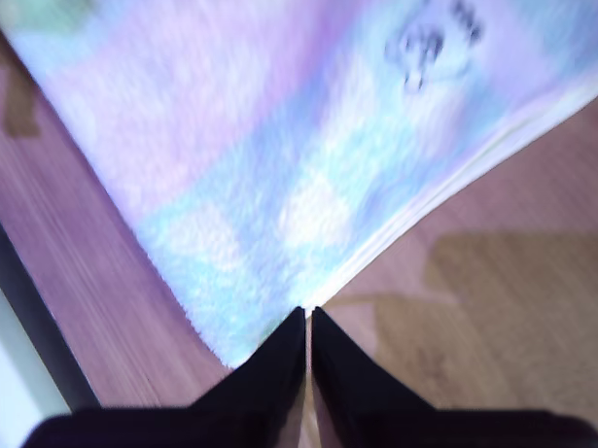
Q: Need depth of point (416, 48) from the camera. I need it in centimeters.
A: 19.2 centimeters
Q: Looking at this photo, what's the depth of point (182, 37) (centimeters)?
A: 21.0 centimeters
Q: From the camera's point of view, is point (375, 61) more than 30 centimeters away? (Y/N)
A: N
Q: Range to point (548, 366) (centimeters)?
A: 19.3 centimeters
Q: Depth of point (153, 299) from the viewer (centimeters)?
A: 21.8 centimeters
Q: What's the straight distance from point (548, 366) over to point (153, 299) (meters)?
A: 0.185 meters
